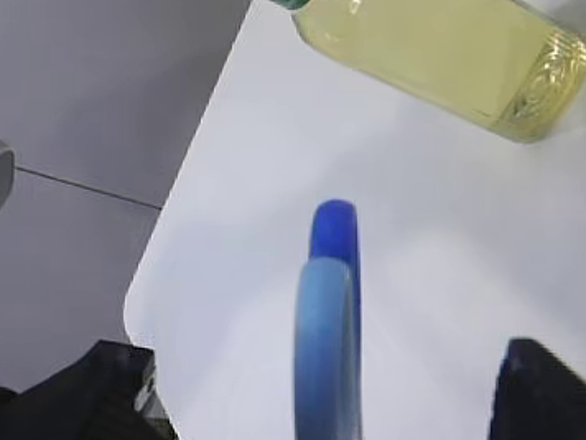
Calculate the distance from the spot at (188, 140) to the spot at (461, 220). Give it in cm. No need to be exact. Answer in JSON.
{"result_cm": 73}

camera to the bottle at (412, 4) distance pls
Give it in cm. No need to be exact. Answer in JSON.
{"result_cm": 34}

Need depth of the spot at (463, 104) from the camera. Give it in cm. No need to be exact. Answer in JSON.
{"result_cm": 38}

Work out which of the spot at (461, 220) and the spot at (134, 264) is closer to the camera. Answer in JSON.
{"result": "spot at (461, 220)"}

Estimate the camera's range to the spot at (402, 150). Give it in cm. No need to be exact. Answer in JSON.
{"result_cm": 50}

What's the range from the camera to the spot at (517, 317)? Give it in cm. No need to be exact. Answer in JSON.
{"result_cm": 39}

